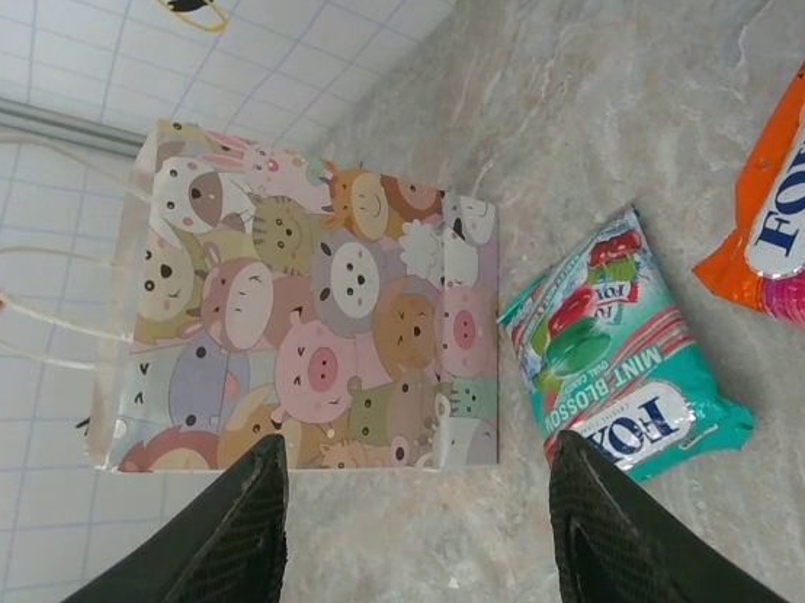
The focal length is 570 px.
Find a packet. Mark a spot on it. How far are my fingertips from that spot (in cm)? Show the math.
Where the fingertips would meet: pixel (420, 462), depth ≈ 9.5 cm
Packet: pixel (616, 374), depth ≈ 31.8 cm
Forward = object depth − fingertip depth = 31.8 − 9.5 = 22.3 cm
Right of the fingertips ≈ 11.5 cm
Down from the fingertips ≈ 3.2 cm
Straight-line distance = √(forward² + right² + down²) = √(22.3² + 11.5² + 3.2²) = 25.3 cm
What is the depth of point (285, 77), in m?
0.745
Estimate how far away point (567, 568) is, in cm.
8.4
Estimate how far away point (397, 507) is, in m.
0.526
